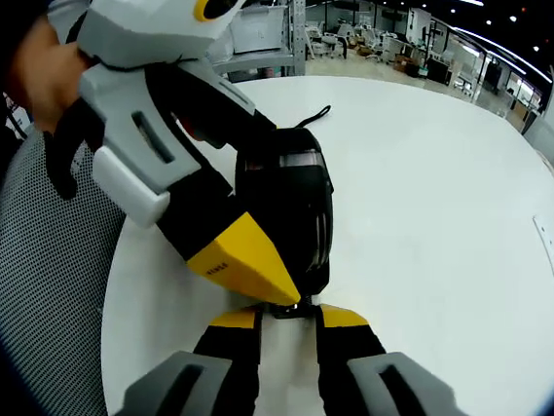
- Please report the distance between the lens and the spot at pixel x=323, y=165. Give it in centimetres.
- The spot at pixel x=323, y=165 appears at a camera distance of 9.0 cm.
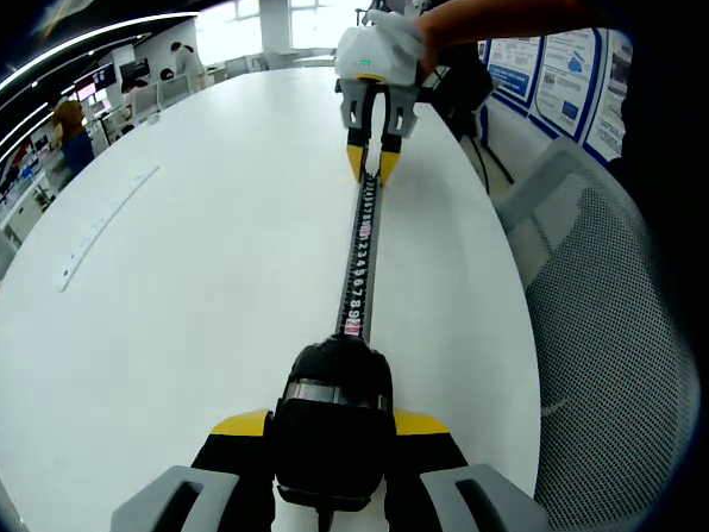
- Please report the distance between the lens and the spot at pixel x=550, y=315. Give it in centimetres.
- The spot at pixel x=550, y=315 appears at a camera distance of 20.7 cm.
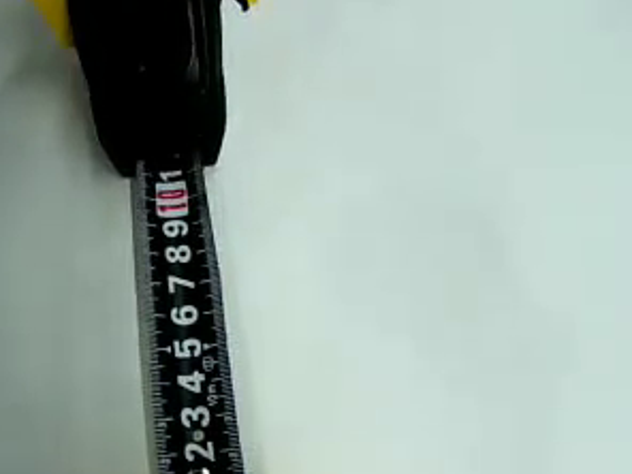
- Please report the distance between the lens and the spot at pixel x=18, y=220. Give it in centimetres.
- The spot at pixel x=18, y=220 appears at a camera distance of 13.8 cm.
